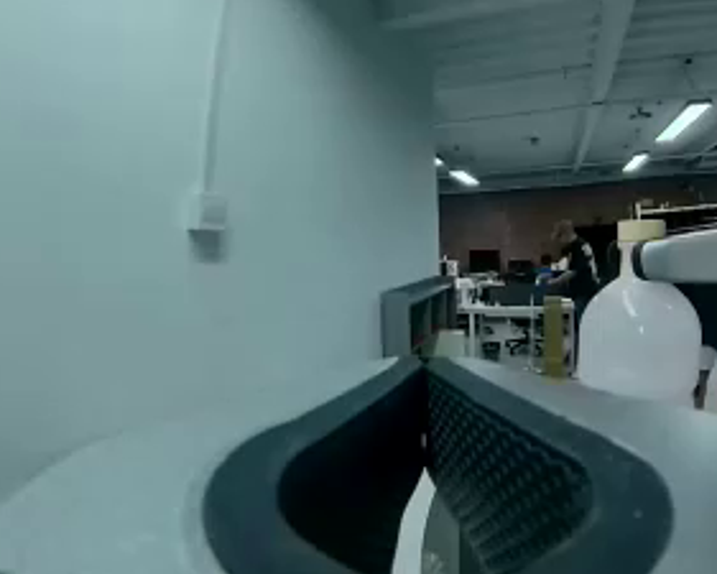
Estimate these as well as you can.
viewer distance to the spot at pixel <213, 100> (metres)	0.90
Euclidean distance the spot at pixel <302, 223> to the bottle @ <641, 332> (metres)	1.19
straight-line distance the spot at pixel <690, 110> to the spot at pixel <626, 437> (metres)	3.64
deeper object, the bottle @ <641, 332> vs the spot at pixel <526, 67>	spot at pixel <526, 67>
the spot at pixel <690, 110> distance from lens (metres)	2.21
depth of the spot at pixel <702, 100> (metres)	2.01
